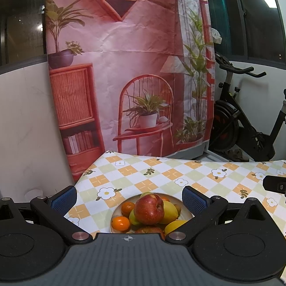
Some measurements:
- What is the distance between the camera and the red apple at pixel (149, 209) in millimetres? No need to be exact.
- 288 mm
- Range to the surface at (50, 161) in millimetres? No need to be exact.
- 1020 mm
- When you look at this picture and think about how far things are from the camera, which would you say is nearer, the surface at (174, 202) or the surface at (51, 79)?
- the surface at (174, 202)
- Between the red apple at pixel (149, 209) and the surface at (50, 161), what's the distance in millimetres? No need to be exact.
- 987 mm
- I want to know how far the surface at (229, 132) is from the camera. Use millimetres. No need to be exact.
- 1356 mm
